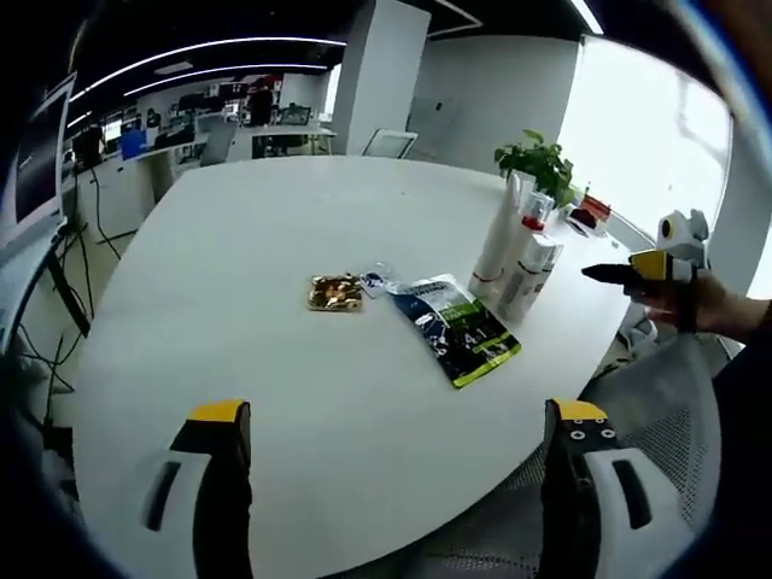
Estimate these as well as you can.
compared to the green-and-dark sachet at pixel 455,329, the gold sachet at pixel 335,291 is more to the left in this shot.
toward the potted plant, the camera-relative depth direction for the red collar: farther
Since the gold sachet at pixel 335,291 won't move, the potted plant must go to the left in the image to meet it.
